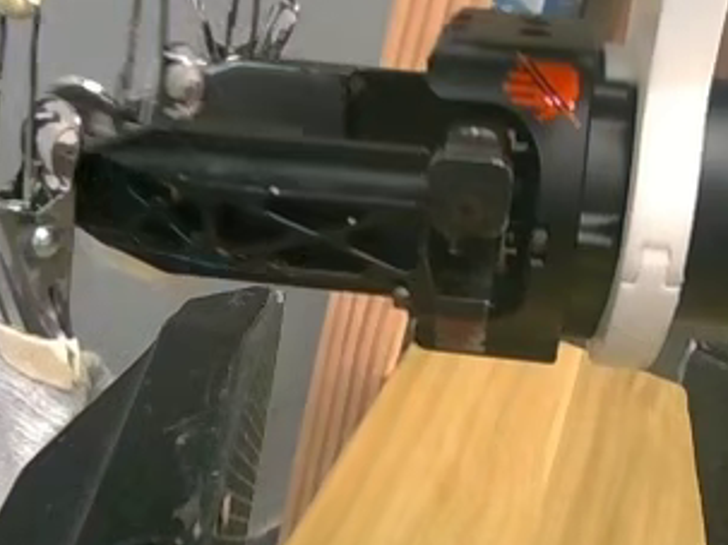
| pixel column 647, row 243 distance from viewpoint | 14 centimeters |
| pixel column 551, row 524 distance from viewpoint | 45 centimeters |
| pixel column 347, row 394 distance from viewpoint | 54 centimeters |
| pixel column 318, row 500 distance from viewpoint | 45 centimeters |
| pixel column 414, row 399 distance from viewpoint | 52 centimeters |
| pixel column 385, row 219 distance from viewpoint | 14 centimeters |
